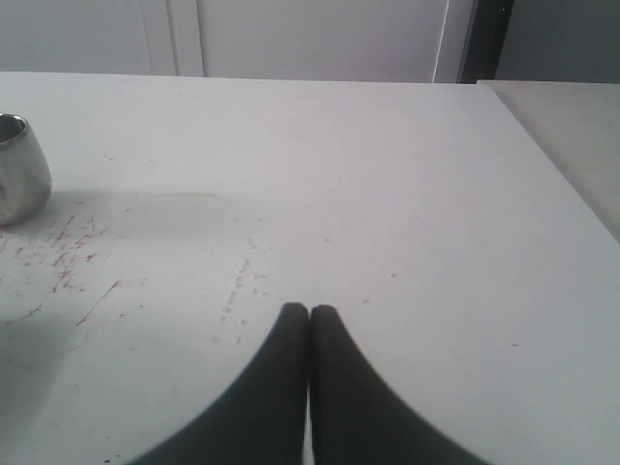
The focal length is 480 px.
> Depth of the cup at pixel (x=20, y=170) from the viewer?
roughly 384 mm
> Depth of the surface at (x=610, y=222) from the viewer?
roughly 428 mm
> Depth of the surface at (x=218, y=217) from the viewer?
roughly 426 mm
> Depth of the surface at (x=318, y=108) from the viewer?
roughly 629 mm
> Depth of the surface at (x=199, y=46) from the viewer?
roughly 1100 mm
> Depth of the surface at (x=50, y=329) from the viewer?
roughly 319 mm
